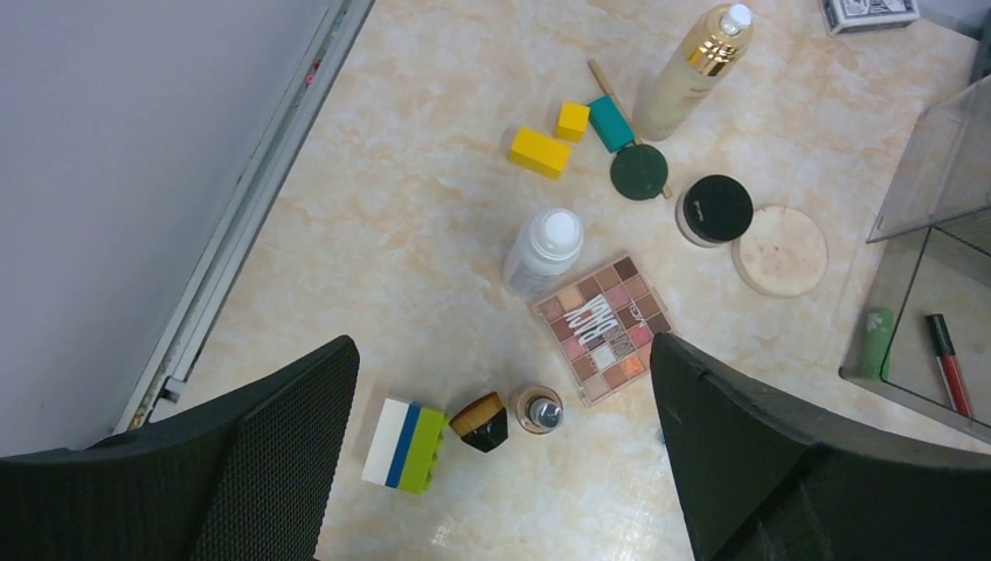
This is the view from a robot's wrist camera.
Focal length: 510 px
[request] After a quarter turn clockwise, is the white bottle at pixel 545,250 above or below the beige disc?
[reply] Above.
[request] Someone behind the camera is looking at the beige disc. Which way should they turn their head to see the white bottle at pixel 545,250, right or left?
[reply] Left.
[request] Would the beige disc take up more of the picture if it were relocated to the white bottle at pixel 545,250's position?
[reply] Yes.
